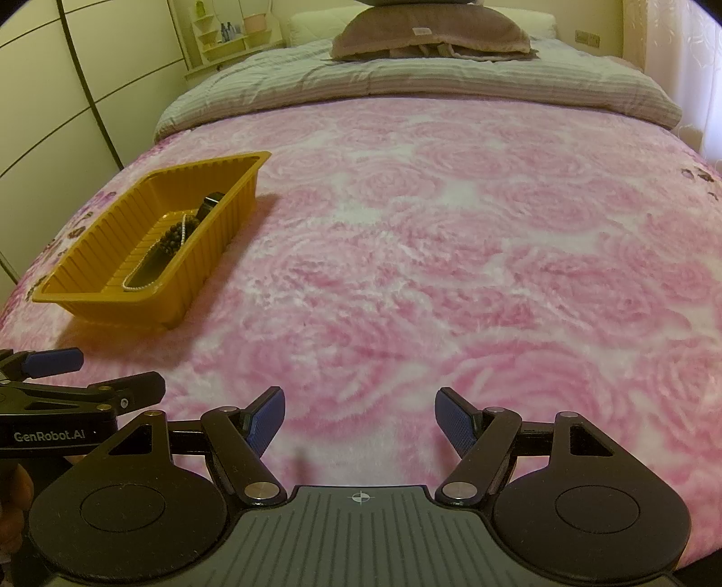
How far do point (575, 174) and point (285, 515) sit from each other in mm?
512

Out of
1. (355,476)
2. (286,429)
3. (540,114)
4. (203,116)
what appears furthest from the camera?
(203,116)

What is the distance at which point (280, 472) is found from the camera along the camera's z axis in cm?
17.2

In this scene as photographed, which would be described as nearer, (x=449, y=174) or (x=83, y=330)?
(x=83, y=330)

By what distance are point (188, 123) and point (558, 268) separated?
0.971 meters

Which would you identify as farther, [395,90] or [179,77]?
[179,77]

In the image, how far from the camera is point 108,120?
3.968 ft

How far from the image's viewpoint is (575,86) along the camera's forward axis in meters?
0.531

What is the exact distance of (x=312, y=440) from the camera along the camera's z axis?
0.601 feet

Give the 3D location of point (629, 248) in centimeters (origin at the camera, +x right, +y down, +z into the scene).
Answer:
(28.6, -6.8, 26.7)

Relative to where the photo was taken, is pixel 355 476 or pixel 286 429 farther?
pixel 286 429

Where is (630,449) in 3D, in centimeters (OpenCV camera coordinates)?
(16.4, 8.2, 14.1)

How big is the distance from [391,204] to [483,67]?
0.534 metres

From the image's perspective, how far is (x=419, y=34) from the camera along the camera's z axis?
56.8 cm

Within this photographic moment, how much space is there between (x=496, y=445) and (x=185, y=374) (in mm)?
226

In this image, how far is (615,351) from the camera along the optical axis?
0.632 ft

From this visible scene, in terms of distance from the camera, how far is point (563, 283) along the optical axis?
0.249 metres

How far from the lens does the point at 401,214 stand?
345 millimetres

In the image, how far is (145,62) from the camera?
129.7 centimetres

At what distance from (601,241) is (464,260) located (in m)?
0.164

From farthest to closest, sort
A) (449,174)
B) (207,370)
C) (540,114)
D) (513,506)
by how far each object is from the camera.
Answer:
(540,114) → (449,174) → (207,370) → (513,506)

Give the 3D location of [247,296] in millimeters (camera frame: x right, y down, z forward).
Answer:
(-97, -14, 279)

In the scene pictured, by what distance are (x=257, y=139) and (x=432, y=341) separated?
0.563 metres
